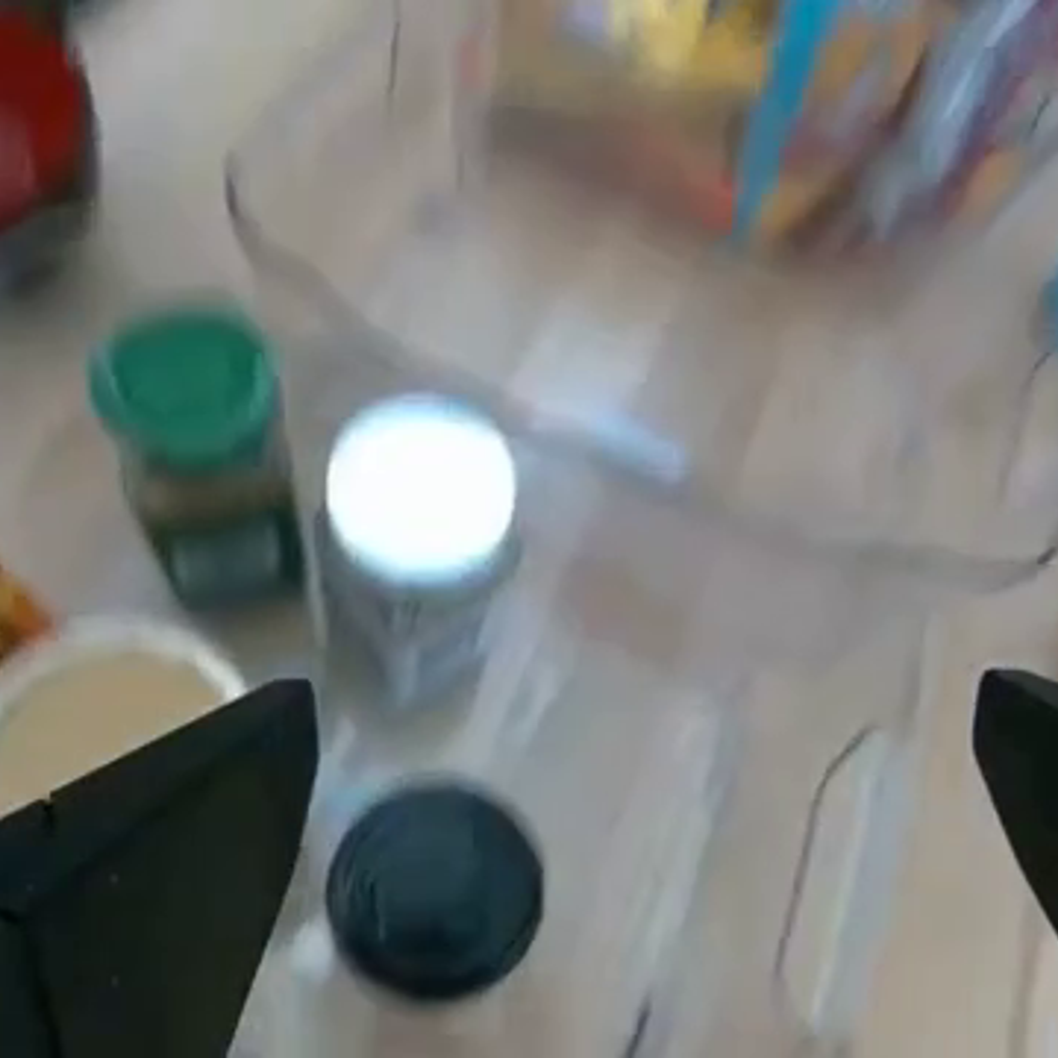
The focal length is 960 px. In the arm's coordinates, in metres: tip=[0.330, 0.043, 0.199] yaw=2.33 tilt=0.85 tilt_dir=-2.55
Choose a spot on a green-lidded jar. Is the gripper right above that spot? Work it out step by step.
Green-lidded jar: pixel (180, 377)
Spot straight below the gripper: (513, 851)
Error right in the image ~ -0.083 m
Error up in the image ~ 0.105 m
Image right, in the arm's axes = (cos(yaw), sin(yaw)) = (cos(2.33), sin(2.33)) = (-0.688, 0.725)
Image up, in the arm's axes = (-sin(yaw), cos(yaw)) = (-0.725, -0.688)
Move = error right * image right + error up * image up = -0.083 * (-0.688, 0.725) + 0.105 * (-0.725, -0.688) = (-0.019, -0.132) m
Target = tip + move = (0.330, 0.043) + (-0.019, -0.132) = (0.311, -0.089) m
Length of the move = sqrt((-0.019)**2 + (-0.132)**2) = 0.133 m
Lined up (within 0.02 m)? 0.133 >= 0.02, so no
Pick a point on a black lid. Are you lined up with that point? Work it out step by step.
Black lid: pixel (436, 871)
Spot straight below the gripper: (513, 851)
Error right in the image ~ -0.015 m
Error up in the image ~ -0.005 m
Image right, in the arm's axes = (cos(yaw), sin(yaw)) = (cos(2.33), sin(2.33)) = (-0.688, 0.725)
Image up, in the arm's axes = (-sin(yaw), cos(yaw)) = (-0.725, -0.688)
Move = error right * image right + error up * image up = -0.015 * (-0.688, 0.725) + (-0.005) * (-0.725, -0.688) = (0.014, -0.007) m
Target = tip + move = (0.330, 0.043) + (0.014, -0.007) = (0.344, 0.036) m
Length of the move = sqrt(0.014**2 + (-0.007)**2) = 0.016 m
Lined up (within 0.02 m)? 0.016 < 0.02, so yes
